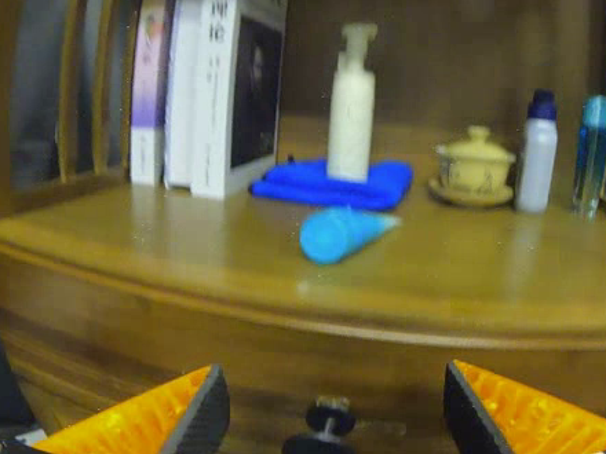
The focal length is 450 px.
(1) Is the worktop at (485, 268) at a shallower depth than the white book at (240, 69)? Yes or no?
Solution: yes
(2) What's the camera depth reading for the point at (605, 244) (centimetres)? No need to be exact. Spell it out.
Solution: thirty-one centimetres
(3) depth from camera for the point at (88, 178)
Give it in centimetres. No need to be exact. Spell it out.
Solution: thirty-nine centimetres
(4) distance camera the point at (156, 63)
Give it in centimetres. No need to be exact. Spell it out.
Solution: thirty-nine centimetres
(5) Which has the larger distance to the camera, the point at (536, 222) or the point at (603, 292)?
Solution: the point at (536, 222)
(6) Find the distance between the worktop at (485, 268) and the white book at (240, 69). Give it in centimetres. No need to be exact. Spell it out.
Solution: twenty-nine centimetres
